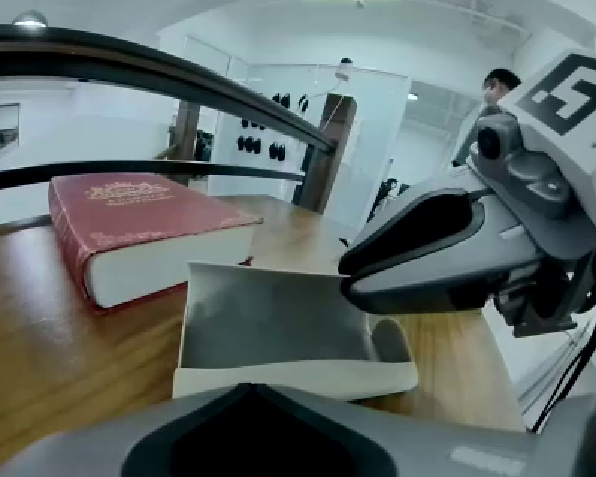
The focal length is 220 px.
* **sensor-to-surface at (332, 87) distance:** 298cm
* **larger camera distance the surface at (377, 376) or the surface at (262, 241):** The surface at (262, 241)
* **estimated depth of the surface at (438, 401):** 14cm
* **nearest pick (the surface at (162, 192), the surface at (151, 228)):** The surface at (151, 228)
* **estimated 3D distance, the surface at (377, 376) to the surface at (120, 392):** 16cm
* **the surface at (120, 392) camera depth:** 7cm
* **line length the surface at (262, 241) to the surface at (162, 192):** 15cm
